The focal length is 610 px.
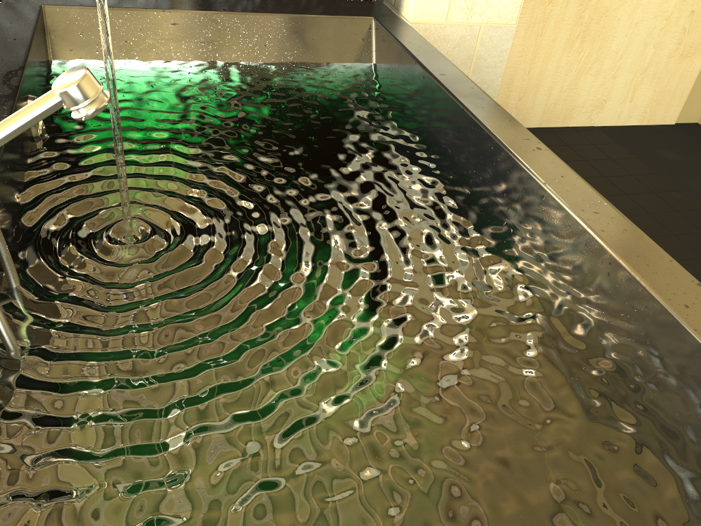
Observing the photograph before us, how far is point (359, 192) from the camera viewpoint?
3.96 feet

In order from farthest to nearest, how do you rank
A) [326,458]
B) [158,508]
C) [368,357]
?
[368,357] → [326,458] → [158,508]

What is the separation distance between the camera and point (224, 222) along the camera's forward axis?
3.53 feet

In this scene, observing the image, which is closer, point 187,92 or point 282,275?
point 282,275

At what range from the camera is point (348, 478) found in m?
0.69

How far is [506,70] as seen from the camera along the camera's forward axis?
2922 mm

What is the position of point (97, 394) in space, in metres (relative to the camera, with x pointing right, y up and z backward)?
(-0.31, -0.17, -0.74)

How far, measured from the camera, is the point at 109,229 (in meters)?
1.00

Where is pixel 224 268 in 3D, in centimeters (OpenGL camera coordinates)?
(-20, -2, -96)

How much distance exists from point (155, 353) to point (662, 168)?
2858mm

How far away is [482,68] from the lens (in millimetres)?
2494

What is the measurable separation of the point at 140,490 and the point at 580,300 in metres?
0.73

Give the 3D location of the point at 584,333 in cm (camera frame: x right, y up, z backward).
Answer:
(36, -12, -95)

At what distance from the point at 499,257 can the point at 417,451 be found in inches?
18.0

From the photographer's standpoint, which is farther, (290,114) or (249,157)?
(290,114)

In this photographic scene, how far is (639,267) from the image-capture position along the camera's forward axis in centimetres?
91

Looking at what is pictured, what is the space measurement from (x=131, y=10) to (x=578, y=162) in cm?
214

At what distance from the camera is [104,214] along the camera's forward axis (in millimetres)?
1039

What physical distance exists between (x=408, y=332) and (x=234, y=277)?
0.28m

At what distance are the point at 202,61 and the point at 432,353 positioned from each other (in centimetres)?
115

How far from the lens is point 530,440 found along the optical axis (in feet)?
2.53

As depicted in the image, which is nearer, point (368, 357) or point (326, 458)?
point (326, 458)

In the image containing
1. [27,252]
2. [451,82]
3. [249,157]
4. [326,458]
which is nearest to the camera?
[326,458]
